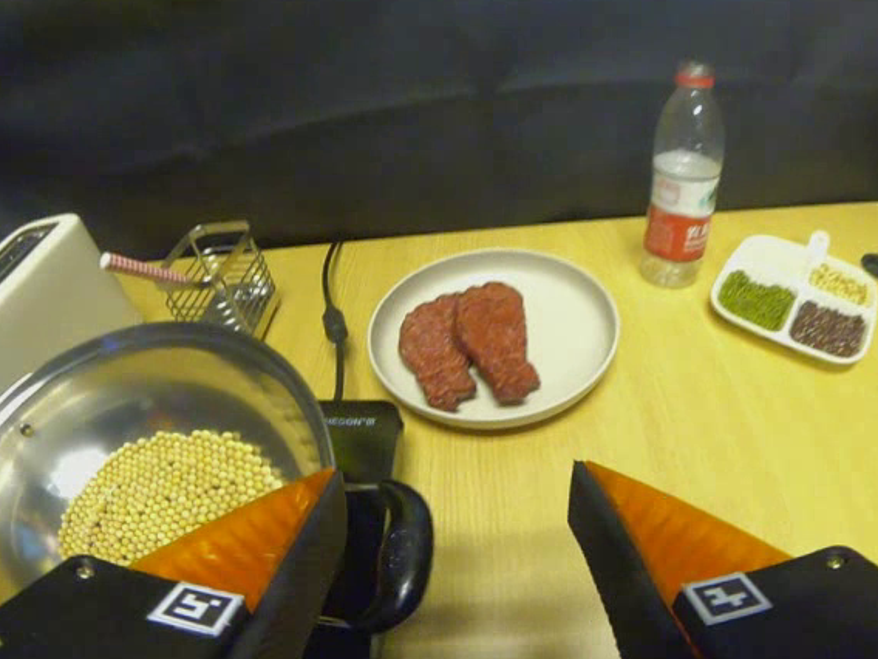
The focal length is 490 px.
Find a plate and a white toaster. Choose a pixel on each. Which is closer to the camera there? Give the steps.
Plate: at (571, 310), depth ≈ 43.4 cm
White toaster: at (34, 302), depth ≈ 28.6 cm
Comparison: 28.6 < 43.4
Answer: white toaster
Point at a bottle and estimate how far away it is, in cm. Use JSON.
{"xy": [687, 155], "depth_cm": 37.5}
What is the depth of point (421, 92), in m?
0.463
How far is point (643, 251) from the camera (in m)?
0.463
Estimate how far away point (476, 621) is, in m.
0.229
